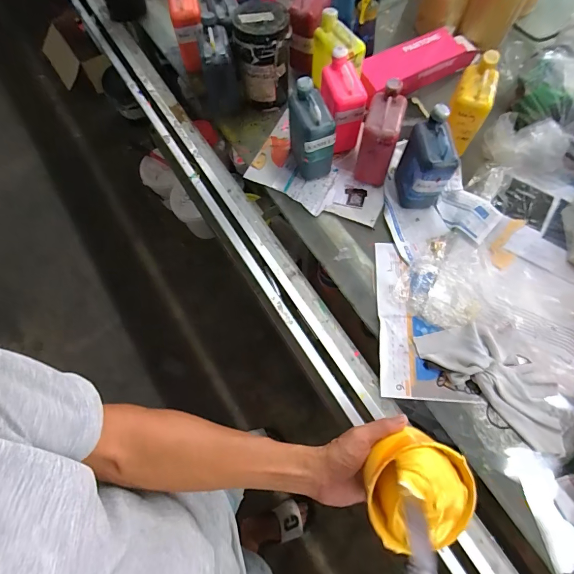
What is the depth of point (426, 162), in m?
0.624
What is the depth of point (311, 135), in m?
0.652
